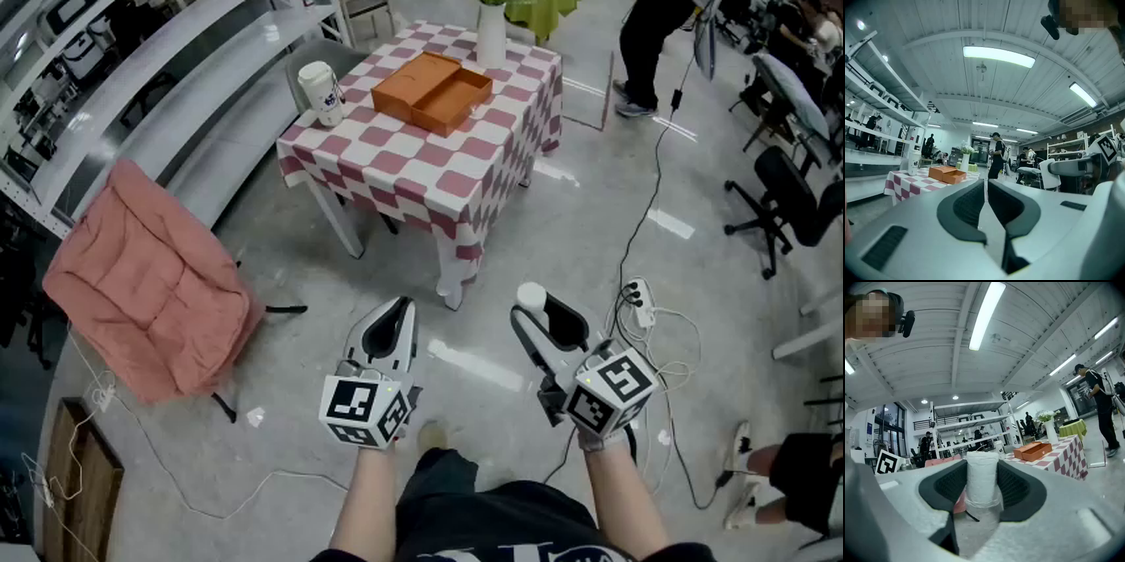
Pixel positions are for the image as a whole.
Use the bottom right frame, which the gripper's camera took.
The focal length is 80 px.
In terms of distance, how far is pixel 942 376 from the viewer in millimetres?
2024

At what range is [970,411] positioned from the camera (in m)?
2.356

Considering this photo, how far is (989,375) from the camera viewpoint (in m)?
2.544

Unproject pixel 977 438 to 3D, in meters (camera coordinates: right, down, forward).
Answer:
(-0.291, 0.661, 3.222)

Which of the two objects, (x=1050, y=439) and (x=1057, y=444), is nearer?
(x=1057, y=444)

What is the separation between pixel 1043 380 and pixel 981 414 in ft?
11.985

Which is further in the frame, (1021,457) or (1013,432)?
(1013,432)

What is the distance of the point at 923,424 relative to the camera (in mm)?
5751

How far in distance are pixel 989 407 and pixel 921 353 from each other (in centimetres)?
219.5

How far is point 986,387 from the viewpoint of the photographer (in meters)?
2.887

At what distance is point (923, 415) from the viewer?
5.775 m

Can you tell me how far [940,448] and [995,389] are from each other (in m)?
2.681

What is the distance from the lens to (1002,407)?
106.89 inches

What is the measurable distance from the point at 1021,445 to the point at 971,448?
1.973m

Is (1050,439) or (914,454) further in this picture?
(914,454)

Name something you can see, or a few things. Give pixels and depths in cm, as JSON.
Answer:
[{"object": "small white cylinder", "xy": [982, 470], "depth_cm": 9.6}]

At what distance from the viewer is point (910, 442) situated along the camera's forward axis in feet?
16.191

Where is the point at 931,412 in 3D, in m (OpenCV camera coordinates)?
(-1.063, -0.187, 1.468)
